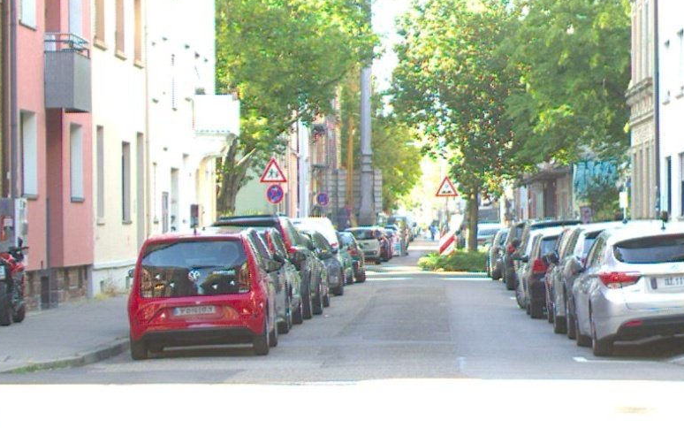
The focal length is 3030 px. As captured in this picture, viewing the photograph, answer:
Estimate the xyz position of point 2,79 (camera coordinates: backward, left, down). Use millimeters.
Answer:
(-42896, 4784, -1887)

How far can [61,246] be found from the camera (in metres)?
48.9

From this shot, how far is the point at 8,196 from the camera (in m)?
44.1

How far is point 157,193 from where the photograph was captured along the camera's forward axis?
211 feet

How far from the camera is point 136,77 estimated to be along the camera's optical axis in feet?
198

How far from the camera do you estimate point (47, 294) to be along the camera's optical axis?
4281 centimetres

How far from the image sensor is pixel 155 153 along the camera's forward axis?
64.2m

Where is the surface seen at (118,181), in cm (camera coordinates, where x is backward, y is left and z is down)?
(-5622, 412, -59)

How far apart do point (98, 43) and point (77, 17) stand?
1112 mm

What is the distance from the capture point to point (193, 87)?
73105 mm

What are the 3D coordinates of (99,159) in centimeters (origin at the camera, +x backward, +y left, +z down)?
(-5555, 442, -98)

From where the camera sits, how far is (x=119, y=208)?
56.6 meters

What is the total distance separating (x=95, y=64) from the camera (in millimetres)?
50503
